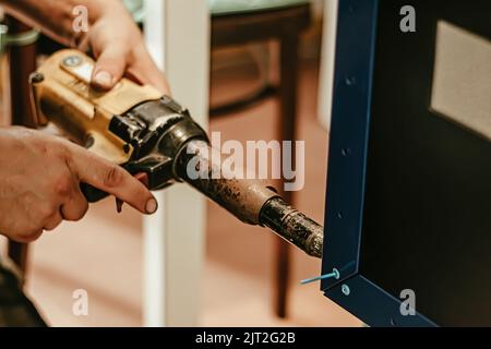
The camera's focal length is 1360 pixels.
Operator: how long the tool body at <155, 144> is (m)?
Robot: 0.32
Operator: What does the metal shaft of tool at <247, 196> measure across (m)?
Robot: 0.04
Operator: Could you work out the distance between the tool body at <155, 144> and the metal shaft of tool at <247, 196> (m)?
Robot: 0.12
Operator: What is the true length of the metal shaft of tool at <247, 196>, not its size in pixels (m)?
Robot: 0.15
Operator: What is the longest measurement of the chair leg at <286, 135> (m)?
Robot: 0.47
Operator: what depth is the tool body at <155, 144> at
Answer in m.
Robot: 1.29
